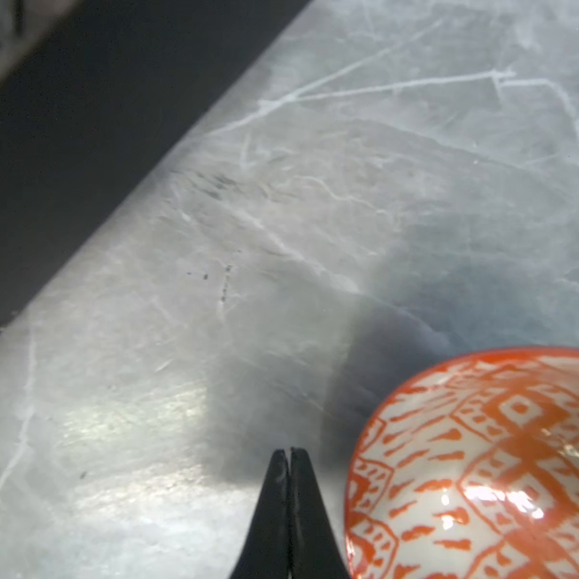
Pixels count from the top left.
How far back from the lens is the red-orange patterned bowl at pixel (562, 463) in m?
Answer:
Depth: 0.108 meters.
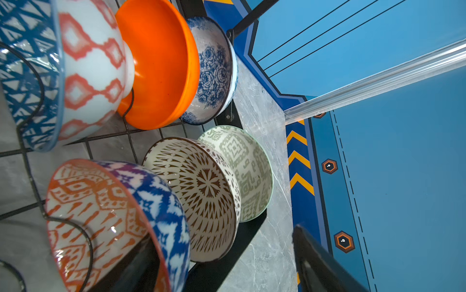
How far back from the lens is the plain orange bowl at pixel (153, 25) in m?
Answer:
Depth: 0.157 meters.
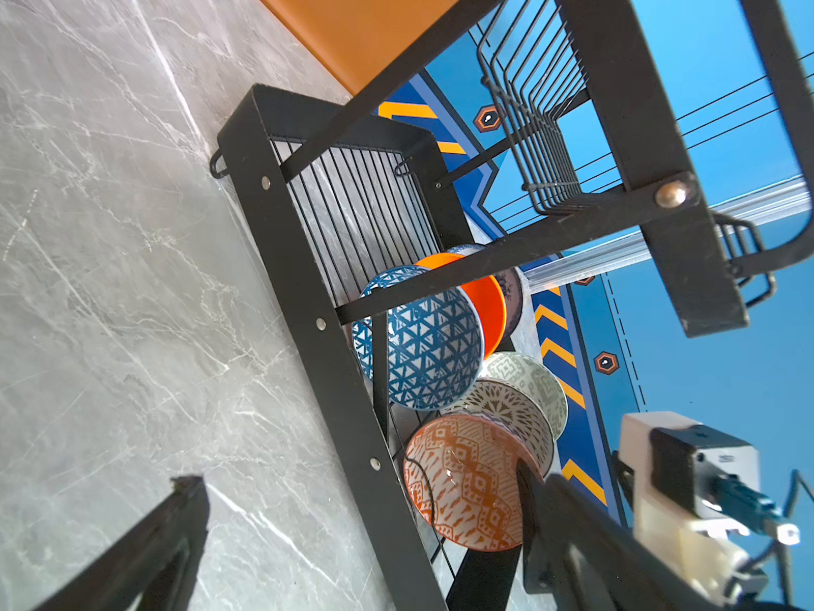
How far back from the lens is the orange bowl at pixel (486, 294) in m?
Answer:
Depth: 0.334 meters.
